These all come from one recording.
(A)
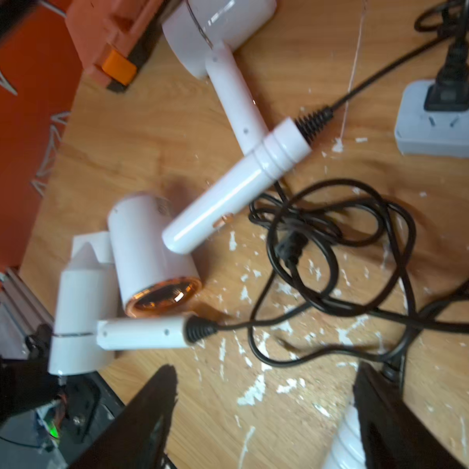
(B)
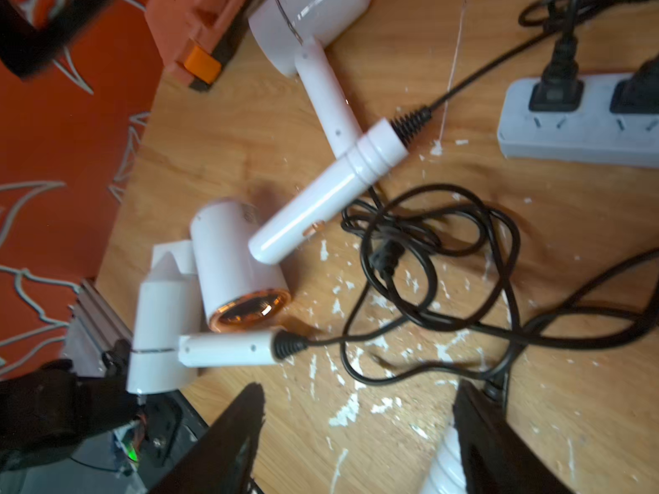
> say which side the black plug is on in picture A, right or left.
right
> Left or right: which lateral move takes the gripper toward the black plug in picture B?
right
